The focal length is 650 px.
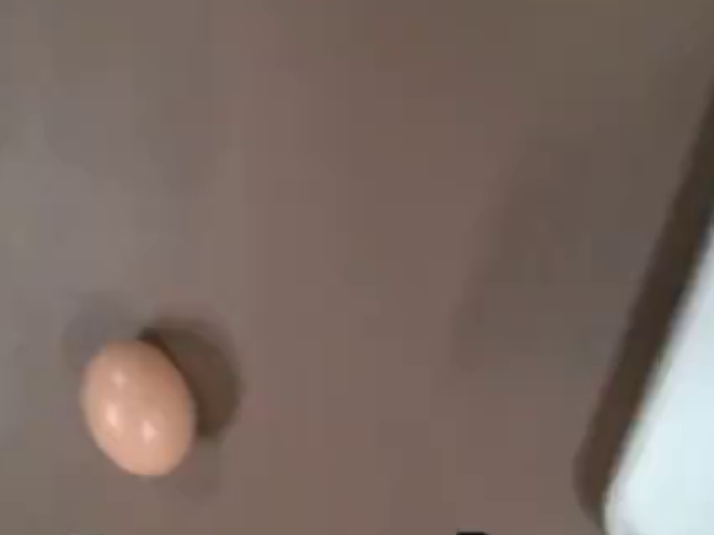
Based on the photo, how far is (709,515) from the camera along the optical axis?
0.279 metres

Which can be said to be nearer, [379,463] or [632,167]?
[632,167]

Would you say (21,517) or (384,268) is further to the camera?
(21,517)

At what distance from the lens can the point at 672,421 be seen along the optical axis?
0.893 feet

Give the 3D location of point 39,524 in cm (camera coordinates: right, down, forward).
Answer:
(-15.6, 12.6, 30.2)

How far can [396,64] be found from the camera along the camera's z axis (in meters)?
0.255

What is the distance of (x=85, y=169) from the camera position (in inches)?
10.63

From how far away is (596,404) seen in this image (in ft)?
0.903

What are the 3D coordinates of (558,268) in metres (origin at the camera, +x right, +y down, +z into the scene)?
(0.080, 0.001, 0.266)

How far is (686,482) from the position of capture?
27.7 cm

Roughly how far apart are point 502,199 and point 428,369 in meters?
0.076

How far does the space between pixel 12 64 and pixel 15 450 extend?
17.4cm

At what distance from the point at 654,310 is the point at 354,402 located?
128 millimetres

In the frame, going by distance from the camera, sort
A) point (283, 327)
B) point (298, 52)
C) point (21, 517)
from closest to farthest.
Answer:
1. point (298, 52)
2. point (283, 327)
3. point (21, 517)

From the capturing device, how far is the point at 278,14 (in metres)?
0.254

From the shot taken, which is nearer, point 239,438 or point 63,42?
point 63,42

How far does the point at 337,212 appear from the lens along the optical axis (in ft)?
0.875

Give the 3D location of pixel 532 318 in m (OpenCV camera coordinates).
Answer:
(0.072, 0.021, 0.270)

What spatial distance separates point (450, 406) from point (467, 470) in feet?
0.103

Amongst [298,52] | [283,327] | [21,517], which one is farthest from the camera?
[21,517]

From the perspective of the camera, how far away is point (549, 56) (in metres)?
0.252

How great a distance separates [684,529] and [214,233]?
0.239 metres

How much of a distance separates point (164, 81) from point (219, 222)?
60 millimetres
